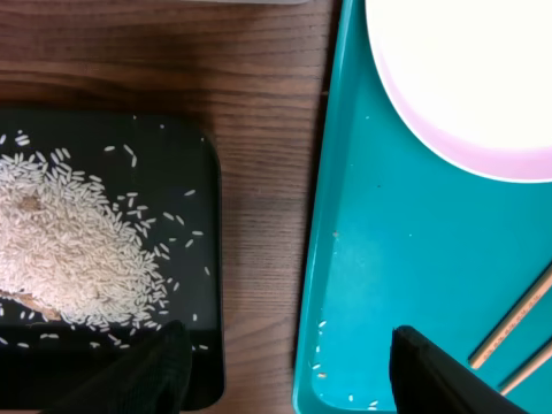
point column 446, row 165 z-depth (centimetres): 21
point column 464, row 313 z-depth (centimetres): 25
point column 276, row 43 z-depth (centimetres): 18
point column 123, row 125 z-depth (centimetres): 20
point column 465, row 31 z-depth (centimetres): 17
point column 516, row 395 z-depth (centimetres): 29
measured distance point column 516, row 395 to point column 465, row 31 (centimetres): 28
distance camera to point column 363, row 192 (centimetres): 21
